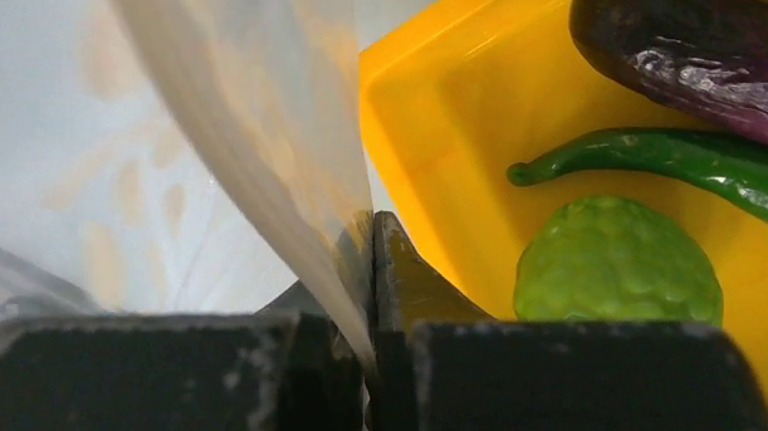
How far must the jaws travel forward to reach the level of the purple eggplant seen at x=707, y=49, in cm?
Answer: 5.6
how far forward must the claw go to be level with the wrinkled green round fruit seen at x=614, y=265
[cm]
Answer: 0.6
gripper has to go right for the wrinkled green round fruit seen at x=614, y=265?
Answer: yes
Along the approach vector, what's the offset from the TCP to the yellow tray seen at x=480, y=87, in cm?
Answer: 10.2
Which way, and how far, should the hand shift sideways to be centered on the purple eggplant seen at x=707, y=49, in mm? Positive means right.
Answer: 107
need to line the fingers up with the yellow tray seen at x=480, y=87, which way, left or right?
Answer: right
